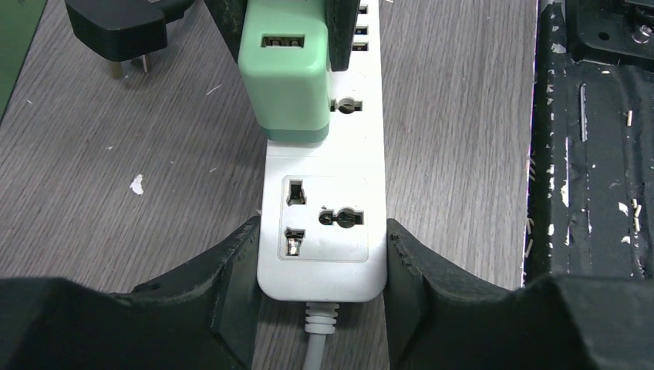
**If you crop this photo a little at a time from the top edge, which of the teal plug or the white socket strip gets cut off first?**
The teal plug.

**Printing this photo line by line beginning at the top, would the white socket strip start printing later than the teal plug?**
Yes.

